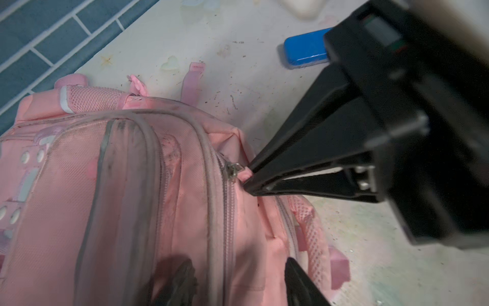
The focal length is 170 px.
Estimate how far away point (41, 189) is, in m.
0.143
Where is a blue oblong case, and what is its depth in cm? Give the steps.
Position in the image: (304, 51)
Endpoints: (306, 33), (313, 65)
Apparent size = sqrt((313 - 306)**2 + (65 - 33)**2) = 33 px
Actual size ~ 5.2 cm
Depth = focal length * actual size / apparent size = 170 * 5.2 / 33 = 26.8 cm
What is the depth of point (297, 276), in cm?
7.6
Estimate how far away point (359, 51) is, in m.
0.072
